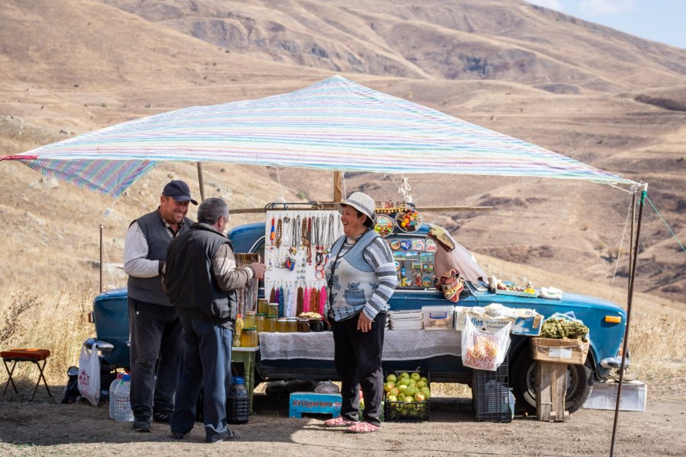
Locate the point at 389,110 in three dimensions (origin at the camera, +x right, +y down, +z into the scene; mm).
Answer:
(449, -1155, 17614)

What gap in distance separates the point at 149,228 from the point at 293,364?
256 cm

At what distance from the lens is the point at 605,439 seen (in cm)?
1453

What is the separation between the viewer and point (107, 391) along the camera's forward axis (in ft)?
54.3

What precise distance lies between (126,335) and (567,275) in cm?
5688

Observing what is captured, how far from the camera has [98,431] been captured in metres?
14.1

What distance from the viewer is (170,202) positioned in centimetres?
1369

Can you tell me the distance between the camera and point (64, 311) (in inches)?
861

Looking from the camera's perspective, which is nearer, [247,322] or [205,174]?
[247,322]

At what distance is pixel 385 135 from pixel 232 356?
7.60 feet

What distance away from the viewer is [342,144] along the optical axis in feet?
49.7

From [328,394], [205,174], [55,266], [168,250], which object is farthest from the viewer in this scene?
[205,174]

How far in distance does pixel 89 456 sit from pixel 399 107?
21.9ft

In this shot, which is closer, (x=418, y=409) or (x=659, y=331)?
(x=418, y=409)

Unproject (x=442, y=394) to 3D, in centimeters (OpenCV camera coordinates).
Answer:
(107, 180, 1951)

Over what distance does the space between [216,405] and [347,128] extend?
3.88m

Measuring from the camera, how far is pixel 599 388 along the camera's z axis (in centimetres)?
1709

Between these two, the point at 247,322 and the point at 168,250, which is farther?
the point at 247,322

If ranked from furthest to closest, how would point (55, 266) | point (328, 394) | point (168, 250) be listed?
point (55, 266) → point (328, 394) → point (168, 250)

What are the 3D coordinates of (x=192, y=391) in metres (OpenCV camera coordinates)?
(-1.08, 1.18, 12.99)

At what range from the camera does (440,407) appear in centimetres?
1738

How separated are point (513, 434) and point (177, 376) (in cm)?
291

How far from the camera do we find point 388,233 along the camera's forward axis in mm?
15880
